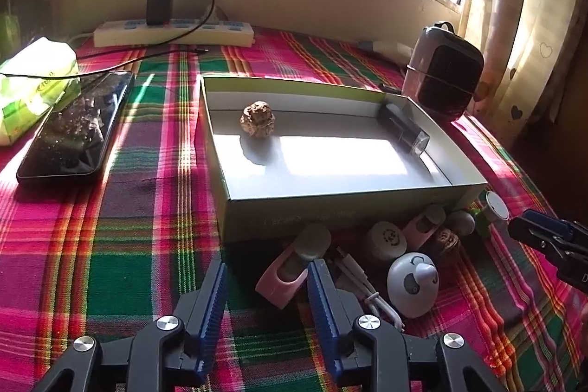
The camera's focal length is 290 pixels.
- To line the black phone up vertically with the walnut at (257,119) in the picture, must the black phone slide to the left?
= no
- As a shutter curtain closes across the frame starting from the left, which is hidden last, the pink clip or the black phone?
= the pink clip
